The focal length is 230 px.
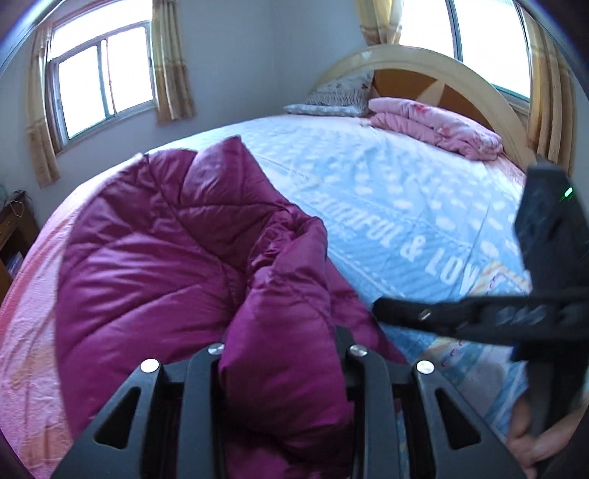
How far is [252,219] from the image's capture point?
6.07 inches

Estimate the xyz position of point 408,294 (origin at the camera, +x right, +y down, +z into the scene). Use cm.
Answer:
(11.5, 4.2, 18.6)

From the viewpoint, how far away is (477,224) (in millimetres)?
255

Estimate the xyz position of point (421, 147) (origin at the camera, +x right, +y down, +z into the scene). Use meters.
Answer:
(0.430, -0.321, 0.562)

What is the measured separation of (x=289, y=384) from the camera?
0.064 metres

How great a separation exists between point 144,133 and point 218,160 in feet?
6.499

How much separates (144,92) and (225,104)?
79.4 centimetres

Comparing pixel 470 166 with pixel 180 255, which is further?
pixel 470 166

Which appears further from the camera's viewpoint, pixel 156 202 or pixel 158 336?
pixel 156 202

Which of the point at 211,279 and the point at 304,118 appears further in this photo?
the point at 304,118

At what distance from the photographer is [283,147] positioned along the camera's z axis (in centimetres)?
61.3

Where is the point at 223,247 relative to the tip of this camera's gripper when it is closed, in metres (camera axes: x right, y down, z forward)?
(-0.046, -0.036, 0.031)

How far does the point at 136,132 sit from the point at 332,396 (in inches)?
84.78

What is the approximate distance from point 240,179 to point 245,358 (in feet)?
0.418

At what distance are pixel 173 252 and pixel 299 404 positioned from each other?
0.454 ft

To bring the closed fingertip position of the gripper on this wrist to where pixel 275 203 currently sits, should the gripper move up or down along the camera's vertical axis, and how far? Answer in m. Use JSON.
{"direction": "up", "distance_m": 0.068}

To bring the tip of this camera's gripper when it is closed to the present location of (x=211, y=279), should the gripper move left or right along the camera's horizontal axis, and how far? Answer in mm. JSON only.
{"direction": "left", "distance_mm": 52}

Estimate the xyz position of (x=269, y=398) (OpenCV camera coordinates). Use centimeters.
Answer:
(-0.5, 4.9, 6.2)

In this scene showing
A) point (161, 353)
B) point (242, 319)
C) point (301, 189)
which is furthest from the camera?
point (301, 189)

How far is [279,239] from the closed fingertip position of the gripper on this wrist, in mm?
42

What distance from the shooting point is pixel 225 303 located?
0.143m

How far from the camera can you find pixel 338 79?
1.212m

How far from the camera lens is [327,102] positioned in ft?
4.113

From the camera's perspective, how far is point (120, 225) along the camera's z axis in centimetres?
16.2

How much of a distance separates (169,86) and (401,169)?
1885 mm

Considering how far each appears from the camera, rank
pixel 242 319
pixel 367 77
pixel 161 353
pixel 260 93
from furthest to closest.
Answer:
pixel 260 93
pixel 367 77
pixel 161 353
pixel 242 319

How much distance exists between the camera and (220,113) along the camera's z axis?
1.744m
